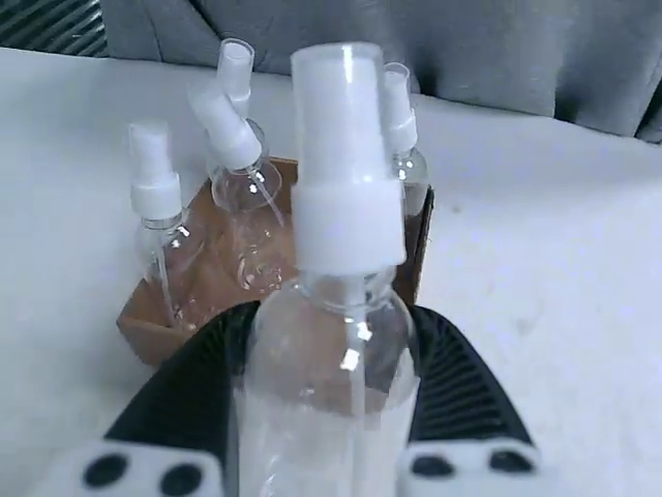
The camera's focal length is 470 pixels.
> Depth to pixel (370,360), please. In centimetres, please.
From the lens, pixel (370,360) is about 11.3 centimetres away.
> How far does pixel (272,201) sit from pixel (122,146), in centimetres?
The 3D distance between pixel (122,146) and pixel (272,201) comes to 22.0 centimetres.
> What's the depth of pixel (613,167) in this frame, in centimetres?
The camera sees pixel (613,167) at a depth of 40.7 centimetres.
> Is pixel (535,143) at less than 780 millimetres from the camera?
yes
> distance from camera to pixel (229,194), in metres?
The depth of pixel (229,194) is 0.261 metres.
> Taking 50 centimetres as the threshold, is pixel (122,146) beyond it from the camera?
no
